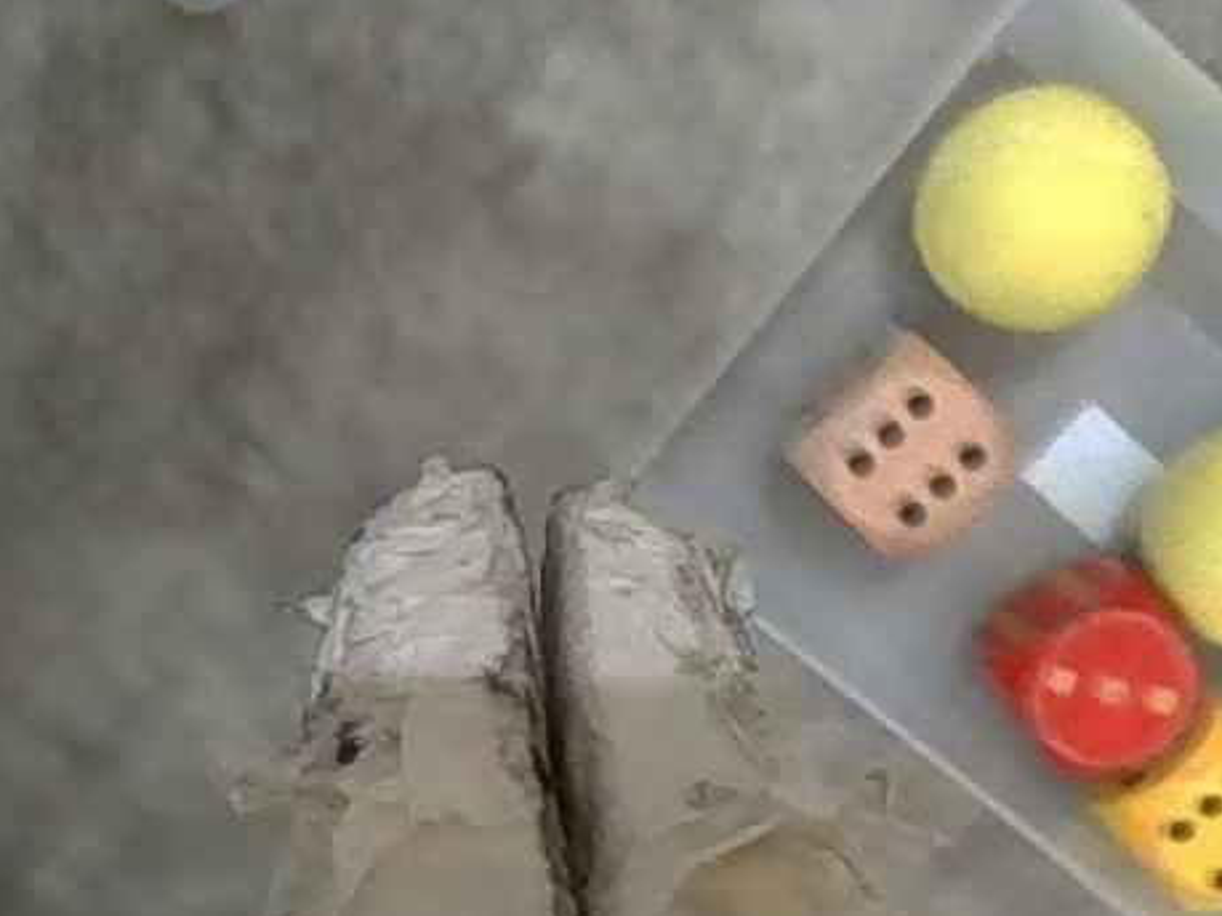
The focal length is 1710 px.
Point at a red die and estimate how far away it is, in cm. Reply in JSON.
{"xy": [1090, 664], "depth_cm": 47.1}
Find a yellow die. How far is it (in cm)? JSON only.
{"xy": [1210, 816], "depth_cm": 48.2}
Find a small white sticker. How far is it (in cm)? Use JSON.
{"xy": [1090, 469], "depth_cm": 50.5}
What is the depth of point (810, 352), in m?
0.504
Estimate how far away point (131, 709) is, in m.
0.550
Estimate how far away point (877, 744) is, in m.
0.535
